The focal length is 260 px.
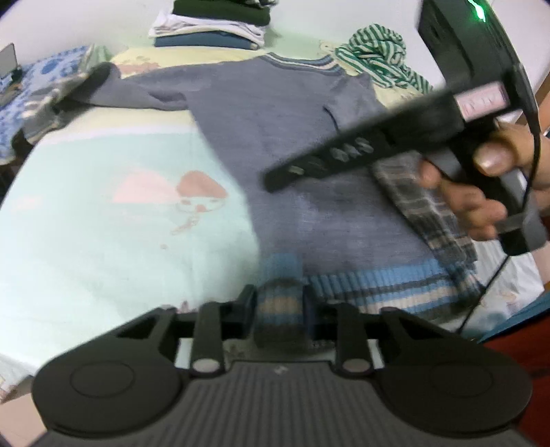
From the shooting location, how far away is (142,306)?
148 mm

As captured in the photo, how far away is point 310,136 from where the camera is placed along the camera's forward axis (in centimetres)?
27.7

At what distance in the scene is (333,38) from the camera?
625 mm

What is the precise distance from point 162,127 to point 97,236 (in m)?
0.146

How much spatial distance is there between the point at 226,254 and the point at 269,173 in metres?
0.069

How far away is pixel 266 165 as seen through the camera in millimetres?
237

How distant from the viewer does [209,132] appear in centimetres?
24.9

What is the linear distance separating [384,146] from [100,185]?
22.9cm

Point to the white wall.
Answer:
(102, 20)

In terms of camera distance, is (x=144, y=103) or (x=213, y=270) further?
(x=144, y=103)

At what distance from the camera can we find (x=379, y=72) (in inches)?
19.80

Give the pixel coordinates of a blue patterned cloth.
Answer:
[37,89]

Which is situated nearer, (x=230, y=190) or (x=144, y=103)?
(x=230, y=190)

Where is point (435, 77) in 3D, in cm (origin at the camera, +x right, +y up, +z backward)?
(59.3, 59.7, -73.8)

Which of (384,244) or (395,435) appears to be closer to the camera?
(395,435)

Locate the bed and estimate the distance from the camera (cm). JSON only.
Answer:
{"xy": [102, 224], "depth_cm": 17.0}

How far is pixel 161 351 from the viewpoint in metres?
0.065

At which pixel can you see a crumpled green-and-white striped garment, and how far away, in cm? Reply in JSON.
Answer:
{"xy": [374, 58], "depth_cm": 50.5}

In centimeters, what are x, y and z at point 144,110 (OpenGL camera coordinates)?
(-17.1, 14.7, -25.8)

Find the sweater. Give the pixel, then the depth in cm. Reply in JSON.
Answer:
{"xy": [285, 137], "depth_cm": 26.7}

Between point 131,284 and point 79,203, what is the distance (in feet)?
0.323

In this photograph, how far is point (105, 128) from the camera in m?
0.229
